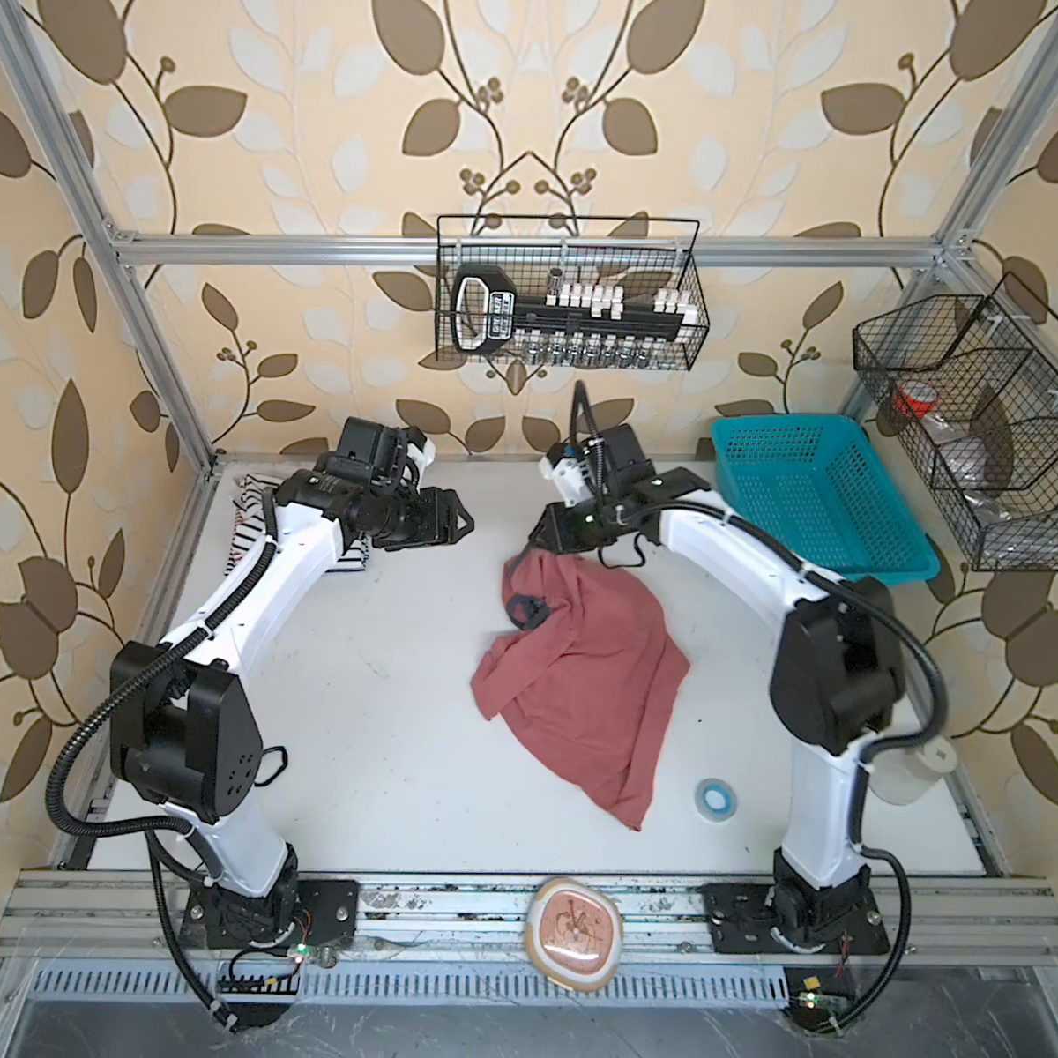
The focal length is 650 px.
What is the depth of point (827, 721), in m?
0.529
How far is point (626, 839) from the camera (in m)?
0.819
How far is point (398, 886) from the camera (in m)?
0.788
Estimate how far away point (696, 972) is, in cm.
72.6
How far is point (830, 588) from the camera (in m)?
0.533
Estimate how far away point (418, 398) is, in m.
1.154
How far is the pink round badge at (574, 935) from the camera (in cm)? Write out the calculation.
Actual size ≈ 10.8 cm
Edge pixels: (525, 935), (623, 935)
Apparent size = 623 − 525 = 98 px
Depth = focal length × actual size / apparent size = 650 × 10.8 / 98 = 71.6 cm
